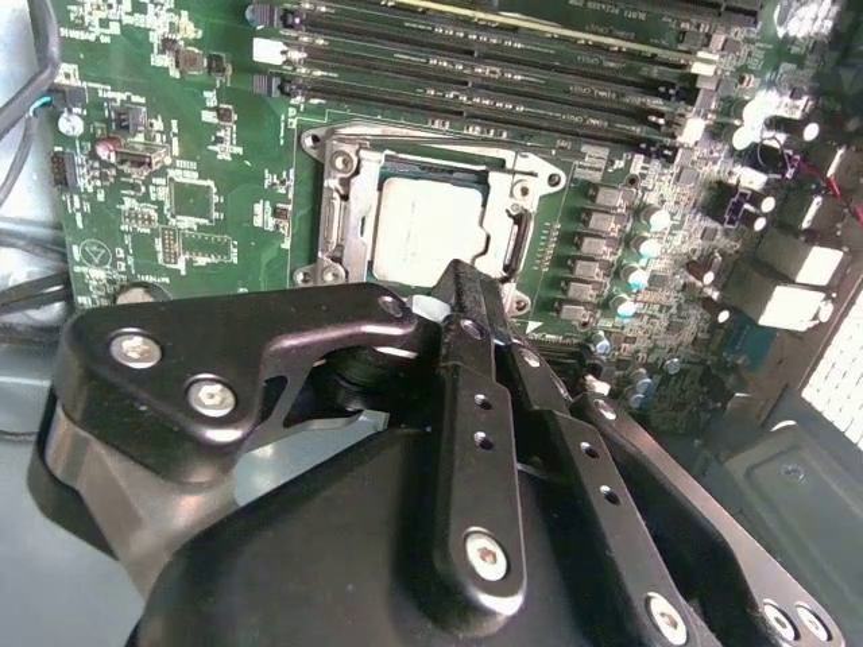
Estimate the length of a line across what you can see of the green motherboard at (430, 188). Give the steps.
True span ≈ 29.4 cm
Edge pixels: (58, 188), (792, 188)
Span in pixels = 792 − 58 = 734 px
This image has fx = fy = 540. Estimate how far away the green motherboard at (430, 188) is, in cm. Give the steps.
Distance = focal length × true span / span in pixels = 540 × 29.4 / 734 = 21.6 cm
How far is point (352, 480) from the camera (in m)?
0.074
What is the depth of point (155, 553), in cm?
6.2
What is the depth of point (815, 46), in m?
0.196
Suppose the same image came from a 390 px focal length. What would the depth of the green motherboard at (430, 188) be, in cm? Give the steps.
Distance = focal length × true span / span in pixels = 390 × 29.4 / 734 = 15.6 cm
